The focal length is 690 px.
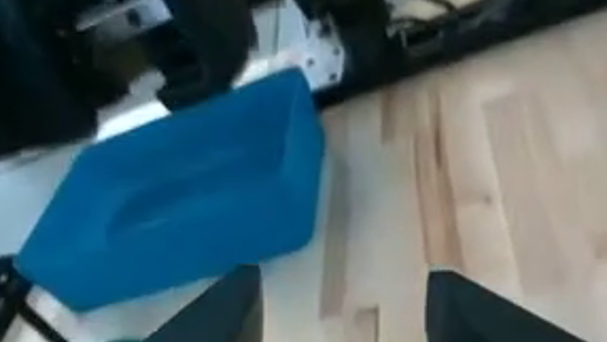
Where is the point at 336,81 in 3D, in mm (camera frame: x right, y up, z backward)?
(31, 86, -670)

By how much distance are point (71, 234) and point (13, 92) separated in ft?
1.384

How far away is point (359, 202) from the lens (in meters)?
0.533

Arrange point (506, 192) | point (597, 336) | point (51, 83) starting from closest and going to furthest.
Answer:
point (51, 83)
point (597, 336)
point (506, 192)

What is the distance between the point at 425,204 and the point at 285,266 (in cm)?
11.2

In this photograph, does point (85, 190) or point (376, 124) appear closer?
point (376, 124)

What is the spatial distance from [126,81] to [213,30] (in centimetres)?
5.5

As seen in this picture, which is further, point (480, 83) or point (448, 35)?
point (448, 35)

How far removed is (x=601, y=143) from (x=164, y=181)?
415mm

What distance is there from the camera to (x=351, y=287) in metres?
0.462

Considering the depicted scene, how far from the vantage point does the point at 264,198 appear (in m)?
0.489

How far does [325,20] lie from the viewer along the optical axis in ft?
2.133

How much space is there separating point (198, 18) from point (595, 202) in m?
0.311

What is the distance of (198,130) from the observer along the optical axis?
671 millimetres

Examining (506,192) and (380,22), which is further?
(380,22)

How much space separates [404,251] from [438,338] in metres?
0.372

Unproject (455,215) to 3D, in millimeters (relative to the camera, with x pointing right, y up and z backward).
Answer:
(103, -30, -474)

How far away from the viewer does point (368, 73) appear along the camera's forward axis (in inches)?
26.10

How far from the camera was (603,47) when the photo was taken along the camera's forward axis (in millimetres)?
551

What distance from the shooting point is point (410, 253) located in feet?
1.515

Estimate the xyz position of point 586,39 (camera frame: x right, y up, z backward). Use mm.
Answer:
(232, 108, -570)

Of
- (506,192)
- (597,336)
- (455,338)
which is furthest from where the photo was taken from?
(506,192)

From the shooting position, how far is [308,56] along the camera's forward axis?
735 mm
